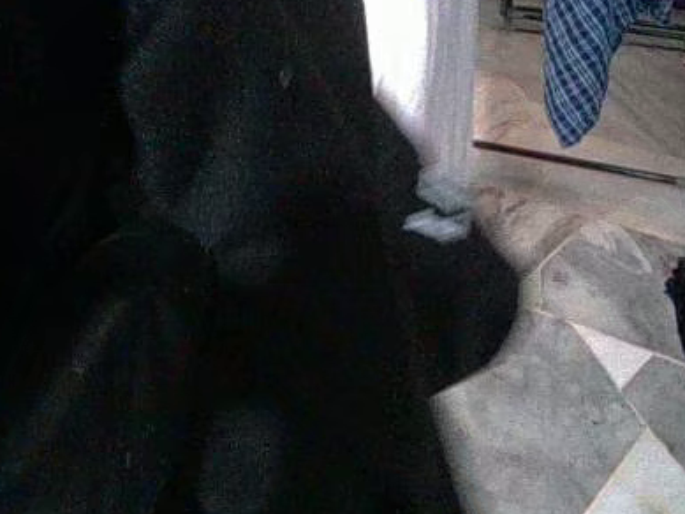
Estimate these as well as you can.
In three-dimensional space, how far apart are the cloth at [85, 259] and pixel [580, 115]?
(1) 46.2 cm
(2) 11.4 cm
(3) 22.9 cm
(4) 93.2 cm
(4) 93.2 cm
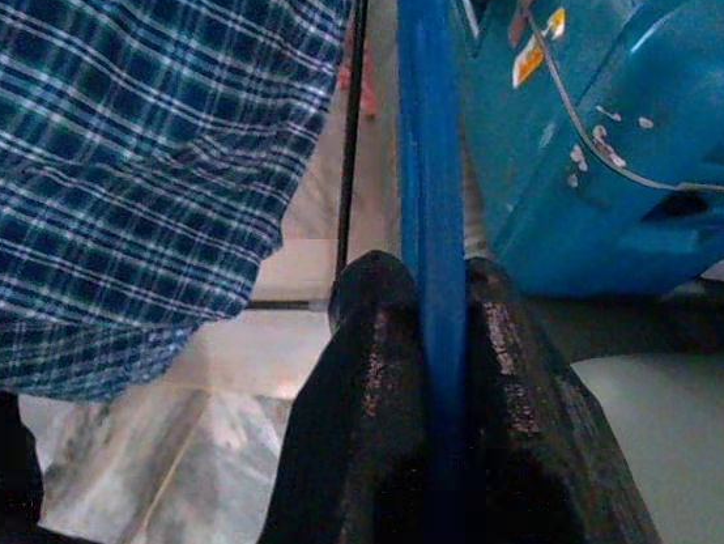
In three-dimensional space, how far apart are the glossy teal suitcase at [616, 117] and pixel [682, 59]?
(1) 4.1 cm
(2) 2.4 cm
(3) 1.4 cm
(1) 4.1 cm
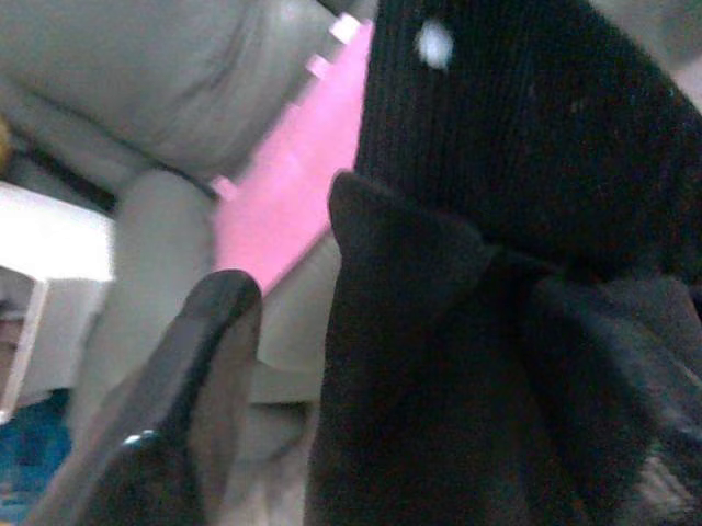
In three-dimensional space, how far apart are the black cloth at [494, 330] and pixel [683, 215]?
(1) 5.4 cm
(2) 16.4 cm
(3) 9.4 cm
(1) 5.4 cm
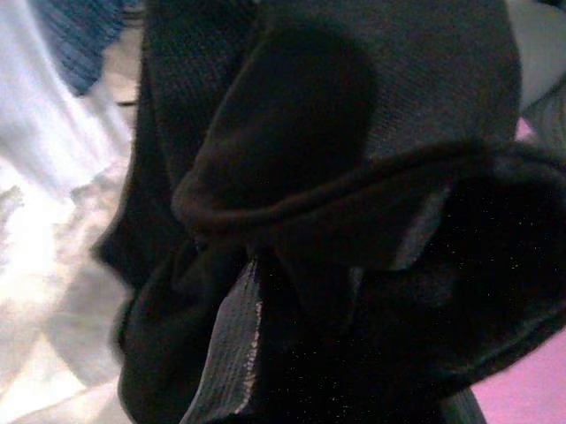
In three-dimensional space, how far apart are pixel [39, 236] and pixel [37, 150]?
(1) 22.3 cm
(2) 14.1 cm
(1) 22.3 cm
